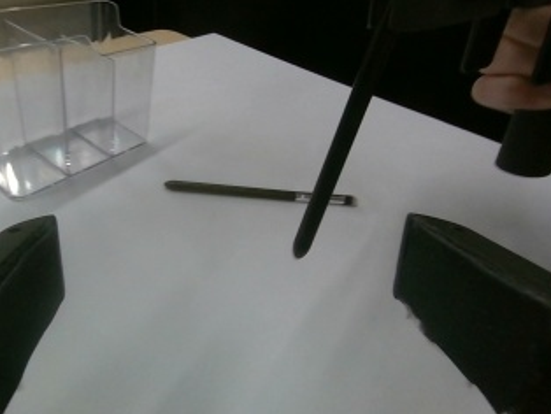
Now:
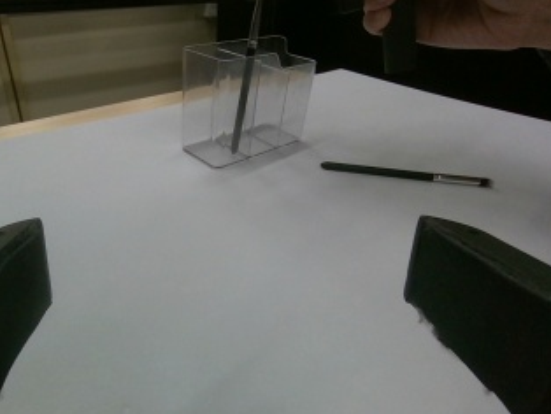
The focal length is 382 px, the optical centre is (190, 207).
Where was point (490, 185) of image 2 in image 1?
[354, 203]
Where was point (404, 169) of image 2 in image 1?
[266, 183]
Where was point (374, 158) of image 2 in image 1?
[233, 168]
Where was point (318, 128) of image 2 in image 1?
[173, 122]
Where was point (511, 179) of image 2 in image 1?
[375, 191]
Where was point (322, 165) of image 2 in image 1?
[166, 185]
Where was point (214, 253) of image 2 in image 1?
out of view
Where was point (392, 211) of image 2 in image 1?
[244, 255]
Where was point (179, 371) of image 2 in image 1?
out of view
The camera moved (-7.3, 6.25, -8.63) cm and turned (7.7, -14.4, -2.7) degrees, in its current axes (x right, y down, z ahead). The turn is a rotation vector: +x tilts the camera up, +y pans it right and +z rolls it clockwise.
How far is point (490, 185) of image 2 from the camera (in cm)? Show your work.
In image 1: (354, 203)
Lens distortion: small
Corrected for the turn = (354, 203) rotated by (-7.7, 14.4, 2.7) degrees = (486, 270)
Disparity in y = 270 − 185 = 85 px
Pixels from centre = 270 − 207 = 63 px
Depth = (focal length × move down − pixels from centre × move ahead) ÷ disparity = (382 × 6.25 − 63 × (-8.63)) ÷ 85 = (2387.5 − (-543.69)) ÷ 85 = 2931.19 ÷ 85 = 34.5 cm
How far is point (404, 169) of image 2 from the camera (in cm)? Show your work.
In image 1: (266, 183)
Lens distortion: small
Corrected for the turn = (266, 183) rotated by (-7.7, 14.4, 2.7) degrees = (374, 241)
Disparity in y = 241 − 169 = 72 px
Pixels from centre = 241 − 207 = 34 px
Depth = (focal length × move down − pixels from centre × move ahead) ÷ disparity = (382 × 6.25 − 34 × (-8.63)) ÷ 72 = (2387.5 − (-293.42)) ÷ 72 = 2680.92 ÷ 72 = 37.2 cm
